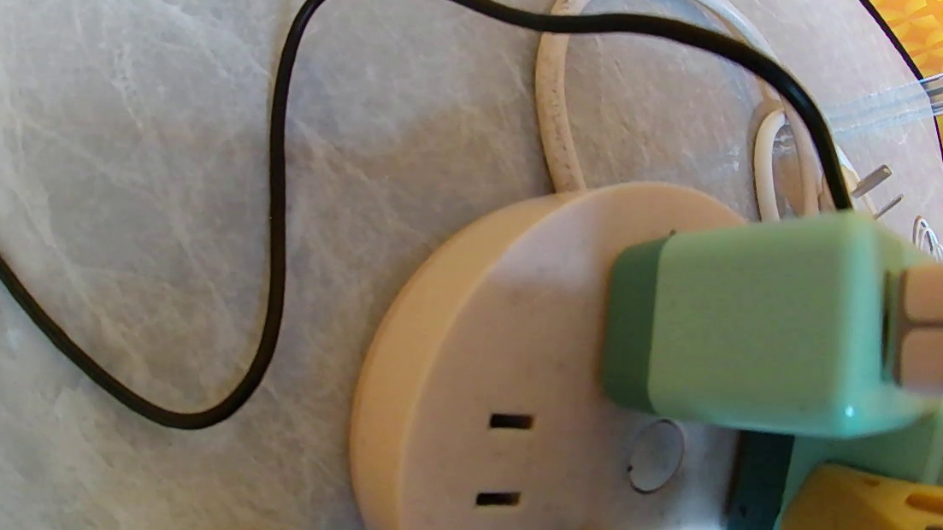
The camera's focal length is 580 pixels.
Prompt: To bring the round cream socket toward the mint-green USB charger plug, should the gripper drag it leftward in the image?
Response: no

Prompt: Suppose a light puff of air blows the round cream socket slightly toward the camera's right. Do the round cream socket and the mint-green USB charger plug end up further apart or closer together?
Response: closer together

